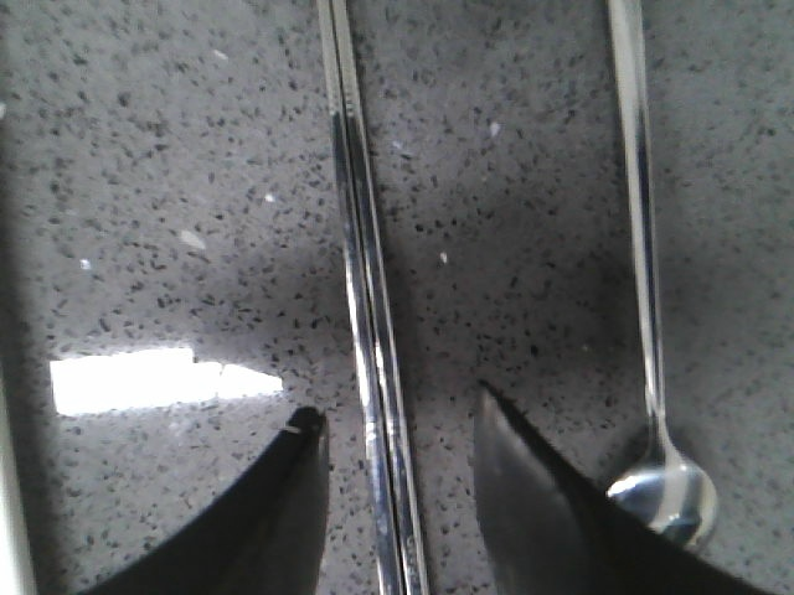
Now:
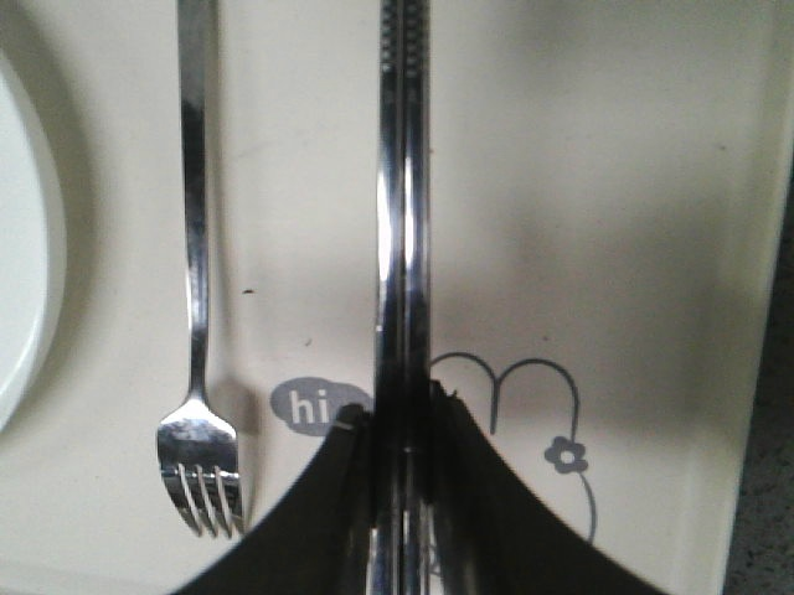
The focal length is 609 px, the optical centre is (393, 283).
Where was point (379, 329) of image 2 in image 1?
moved
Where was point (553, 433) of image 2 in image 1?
out of view
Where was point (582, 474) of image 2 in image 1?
out of view
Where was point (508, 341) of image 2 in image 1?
out of view
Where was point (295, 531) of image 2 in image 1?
on the gripper
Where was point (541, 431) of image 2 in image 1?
out of view
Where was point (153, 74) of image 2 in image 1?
out of view
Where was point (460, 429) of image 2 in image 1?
on the gripper
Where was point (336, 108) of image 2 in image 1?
out of view
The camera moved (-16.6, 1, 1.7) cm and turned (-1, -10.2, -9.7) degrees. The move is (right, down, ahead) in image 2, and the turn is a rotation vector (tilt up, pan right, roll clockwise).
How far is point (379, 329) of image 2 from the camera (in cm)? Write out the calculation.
Same point in image 1: it moved, so can't triangulate
Estimated depth ≈ 11.1 cm
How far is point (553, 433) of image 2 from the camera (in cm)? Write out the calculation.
Same point in image 1: out of view, so can't triangulate
Estimated depth ≈ 17.4 cm
